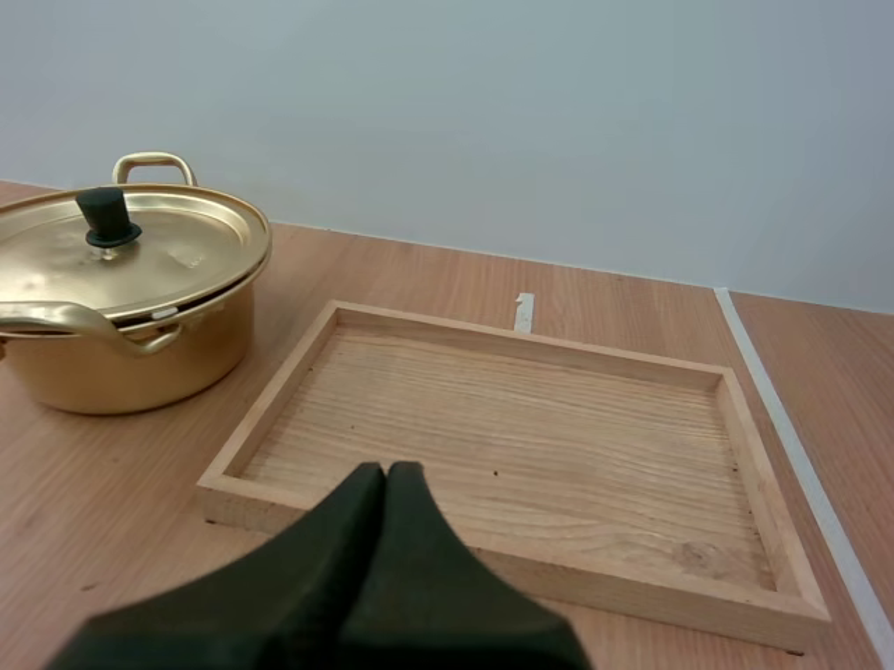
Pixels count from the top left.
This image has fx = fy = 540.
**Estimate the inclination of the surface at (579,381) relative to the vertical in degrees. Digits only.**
89

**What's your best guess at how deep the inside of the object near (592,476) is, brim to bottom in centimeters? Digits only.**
1.6

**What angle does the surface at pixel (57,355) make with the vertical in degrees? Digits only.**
18

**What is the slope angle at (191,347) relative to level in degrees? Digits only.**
75

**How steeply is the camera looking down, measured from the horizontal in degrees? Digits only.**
35

